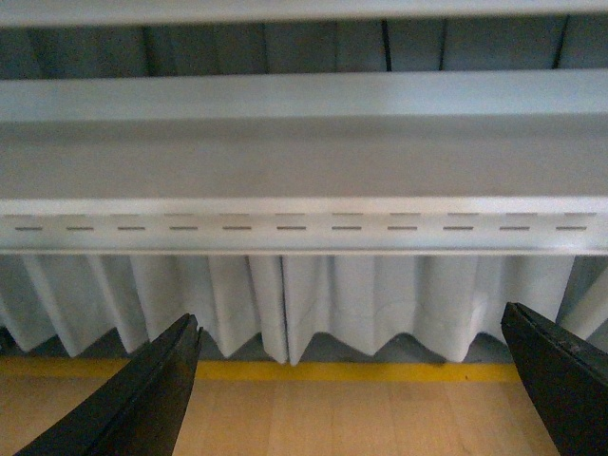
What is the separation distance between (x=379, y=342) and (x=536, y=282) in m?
0.32

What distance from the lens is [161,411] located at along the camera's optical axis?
80 millimetres

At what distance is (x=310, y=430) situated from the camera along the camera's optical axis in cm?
68.8

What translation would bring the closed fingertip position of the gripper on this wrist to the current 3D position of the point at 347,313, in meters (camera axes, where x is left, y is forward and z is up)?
(-0.075, 0.637, -0.135)

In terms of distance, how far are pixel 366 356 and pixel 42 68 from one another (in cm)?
73.9

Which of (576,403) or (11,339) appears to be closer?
(576,403)

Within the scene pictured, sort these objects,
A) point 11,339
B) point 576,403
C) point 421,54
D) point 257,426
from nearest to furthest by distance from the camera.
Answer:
1. point 576,403
2. point 421,54
3. point 257,426
4. point 11,339

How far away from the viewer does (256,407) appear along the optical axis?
2.369ft

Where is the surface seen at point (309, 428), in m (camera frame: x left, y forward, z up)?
(-0.008, 0.691, -0.361)

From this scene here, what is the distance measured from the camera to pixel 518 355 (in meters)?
0.09

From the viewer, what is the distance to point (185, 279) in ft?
2.38

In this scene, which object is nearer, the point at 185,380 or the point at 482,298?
the point at 185,380

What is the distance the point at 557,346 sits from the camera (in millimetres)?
80

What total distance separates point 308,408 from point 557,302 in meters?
0.51

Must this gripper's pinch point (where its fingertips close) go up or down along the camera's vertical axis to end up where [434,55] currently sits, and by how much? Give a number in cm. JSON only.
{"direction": "up", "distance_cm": 25.9}

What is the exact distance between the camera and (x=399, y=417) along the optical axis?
0.70m

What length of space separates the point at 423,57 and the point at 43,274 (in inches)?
29.09

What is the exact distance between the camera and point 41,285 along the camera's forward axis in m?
0.70

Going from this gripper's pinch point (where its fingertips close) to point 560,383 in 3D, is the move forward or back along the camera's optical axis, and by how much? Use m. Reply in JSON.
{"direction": "back", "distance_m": 0.021}

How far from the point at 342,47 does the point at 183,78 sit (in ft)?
0.74

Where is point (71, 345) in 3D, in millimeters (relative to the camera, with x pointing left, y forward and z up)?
(475, 765, -231)

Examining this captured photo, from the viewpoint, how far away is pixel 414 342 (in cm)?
75.0

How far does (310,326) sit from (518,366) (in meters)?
0.67

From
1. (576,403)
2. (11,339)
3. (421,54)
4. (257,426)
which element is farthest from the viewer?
(11,339)

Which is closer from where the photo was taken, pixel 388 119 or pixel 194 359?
pixel 194 359

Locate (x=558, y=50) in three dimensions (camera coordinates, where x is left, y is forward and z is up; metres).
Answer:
(-0.332, 0.491, 0.238)

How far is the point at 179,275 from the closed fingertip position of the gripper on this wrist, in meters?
0.67
